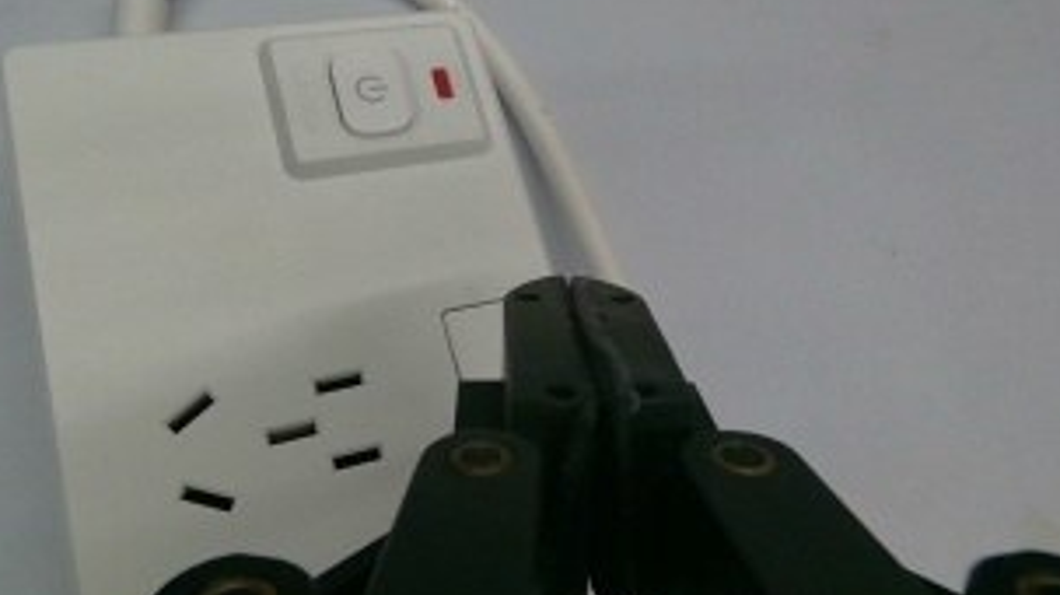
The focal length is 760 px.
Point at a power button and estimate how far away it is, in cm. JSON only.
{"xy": [369, 71], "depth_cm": 14.1}
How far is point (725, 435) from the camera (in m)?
0.078
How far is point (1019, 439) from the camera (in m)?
0.186
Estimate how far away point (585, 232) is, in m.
0.158
